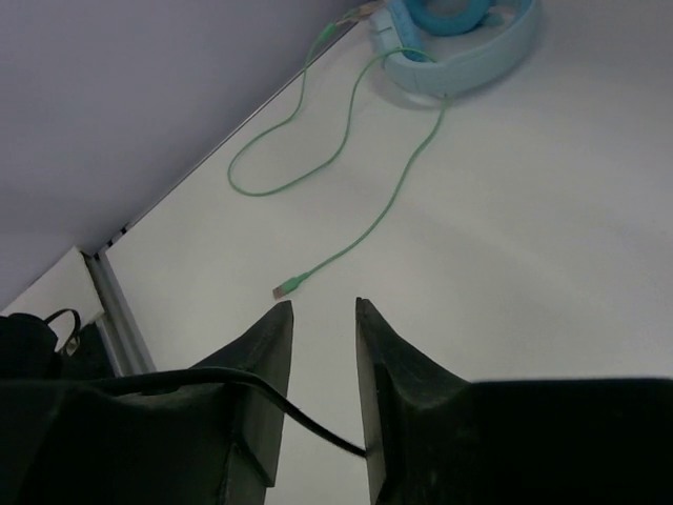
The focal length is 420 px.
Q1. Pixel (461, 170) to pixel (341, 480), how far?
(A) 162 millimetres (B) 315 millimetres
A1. B

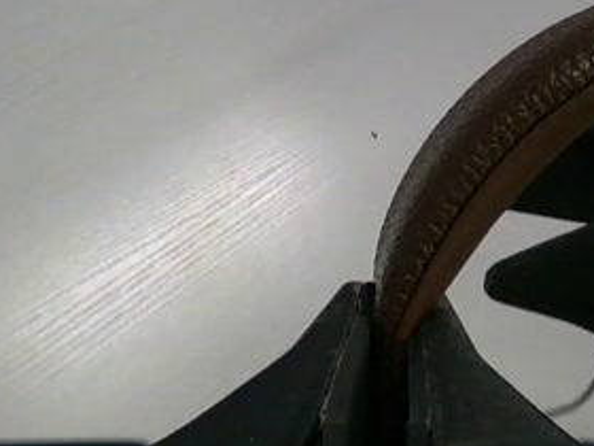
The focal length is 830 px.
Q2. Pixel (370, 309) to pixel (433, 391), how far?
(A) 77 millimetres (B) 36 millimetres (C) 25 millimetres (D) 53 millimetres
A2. B

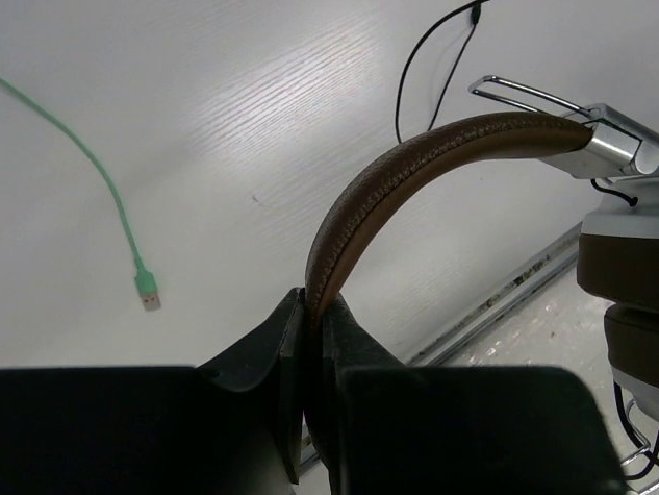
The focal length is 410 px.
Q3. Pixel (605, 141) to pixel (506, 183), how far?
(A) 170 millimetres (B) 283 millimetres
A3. B

